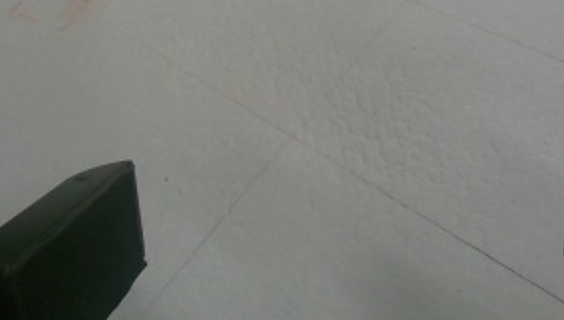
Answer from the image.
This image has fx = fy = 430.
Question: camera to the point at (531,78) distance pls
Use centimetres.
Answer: 17.6

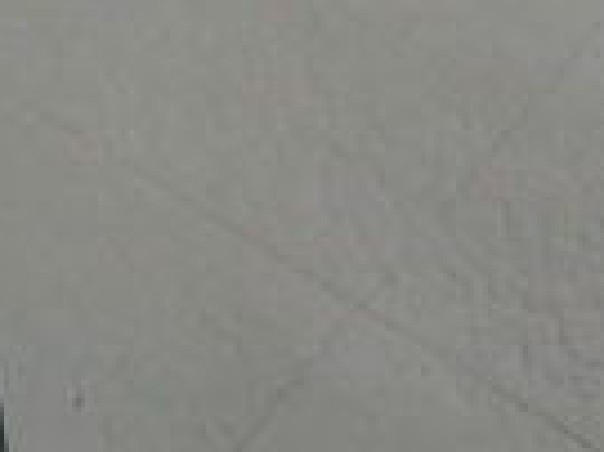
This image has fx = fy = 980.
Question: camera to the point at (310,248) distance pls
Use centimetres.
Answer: 19.4

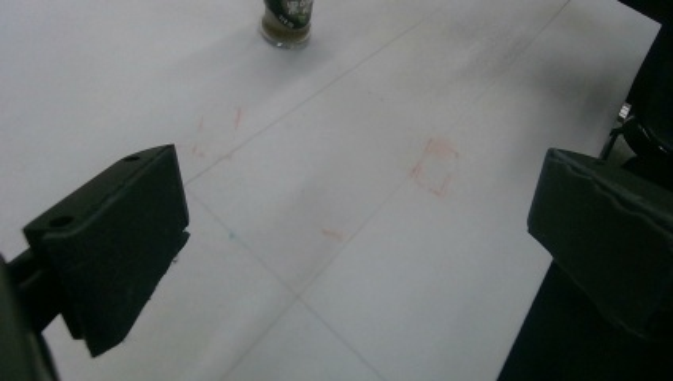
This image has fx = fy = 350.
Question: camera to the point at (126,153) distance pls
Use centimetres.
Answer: 20.2

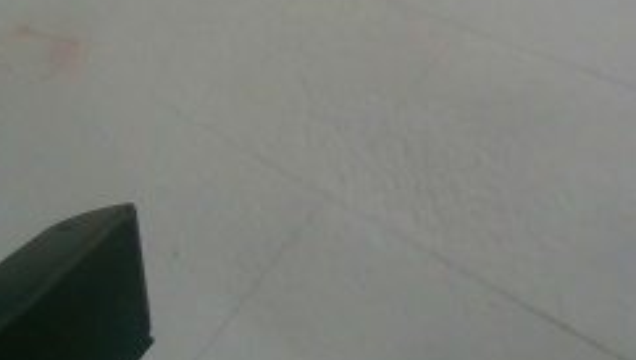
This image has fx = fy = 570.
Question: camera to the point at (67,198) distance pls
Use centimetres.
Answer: 22.7

